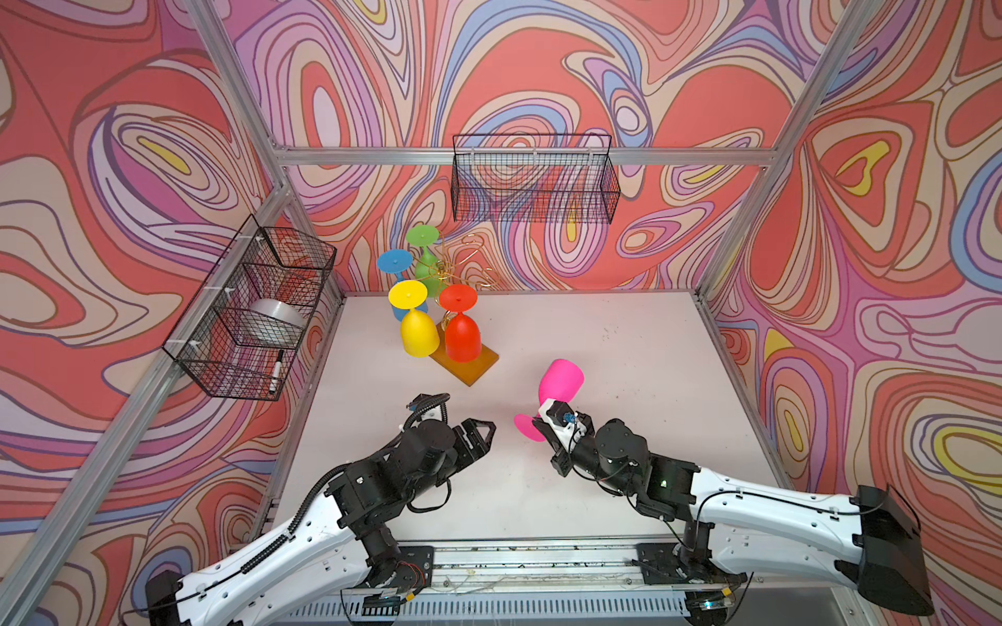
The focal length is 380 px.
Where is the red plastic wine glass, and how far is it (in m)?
(463, 341), 0.851 m
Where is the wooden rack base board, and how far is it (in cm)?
(470, 372), 102.7 cm
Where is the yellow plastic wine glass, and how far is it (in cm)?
(420, 336), 82.8 cm
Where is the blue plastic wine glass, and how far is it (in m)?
(396, 261), 0.824 m
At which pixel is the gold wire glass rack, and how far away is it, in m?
(442, 273), 0.838 m
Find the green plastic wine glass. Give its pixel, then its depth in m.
(427, 269), 0.838 m
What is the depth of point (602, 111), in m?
0.883
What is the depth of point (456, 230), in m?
1.107
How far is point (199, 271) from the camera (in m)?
0.704
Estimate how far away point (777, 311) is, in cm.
93.8
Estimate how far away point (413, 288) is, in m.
0.766
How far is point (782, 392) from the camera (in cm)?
92.9
